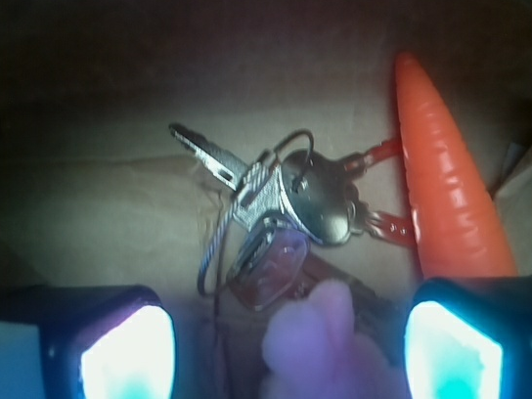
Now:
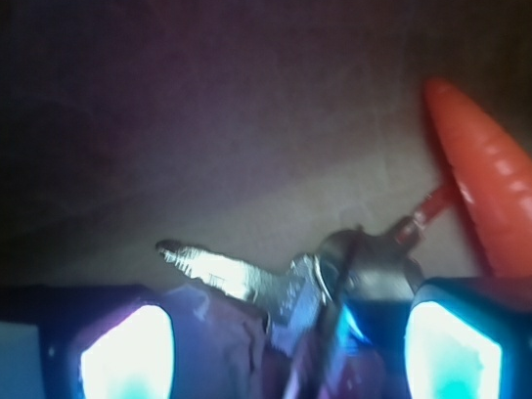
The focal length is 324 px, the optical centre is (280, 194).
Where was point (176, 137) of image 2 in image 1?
[201, 48]
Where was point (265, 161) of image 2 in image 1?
[262, 85]
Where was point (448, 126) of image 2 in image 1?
[406, 92]
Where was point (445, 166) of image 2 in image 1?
[400, 125]
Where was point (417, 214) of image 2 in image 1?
[368, 156]
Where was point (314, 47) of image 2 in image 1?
[316, 5]
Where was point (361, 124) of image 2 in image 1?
[342, 75]
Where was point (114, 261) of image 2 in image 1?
[136, 131]
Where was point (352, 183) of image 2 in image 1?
[324, 119]
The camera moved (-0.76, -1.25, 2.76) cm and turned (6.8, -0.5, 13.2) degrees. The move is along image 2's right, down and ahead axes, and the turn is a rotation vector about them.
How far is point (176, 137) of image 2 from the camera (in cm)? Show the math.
Match in image 1: (201, 48)
Lens distortion: small
Corrected for the turn = (201, 48) rotated by (-6.8, 0.5, -13.2) degrees = (182, 112)
Disparity in y = 112 - 137 = -25 px
Pixels from centre = 112 - 194 = -82 px
Depth = (focal length · move down - pixels from centre · move ahead) / disparity = (324 · (-1.25) - (-82) · 2.76) / (-25) = (-405 - (-226.32)) / (-25) = -178.68 / (-25) = 7.1 cm
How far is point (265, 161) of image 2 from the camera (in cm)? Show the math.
Match in image 1: (262, 85)
Lens distortion: small
Corrected for the turn = (262, 85) rotated by (-6.8, 0.5, -13.2) degrees = (246, 132)
Disparity in y = 132 - 161 = -29 px
Pixels from centre = 132 - 194 = -62 px
Depth = (focal length · move down - pixels from centre · move ahead) / disparity = (324 · (-1.25) - (-62) · 2.76) / (-29) = (-405 - (-171.12)) / (-29) = -233.88 / (-29) = 8.1 cm
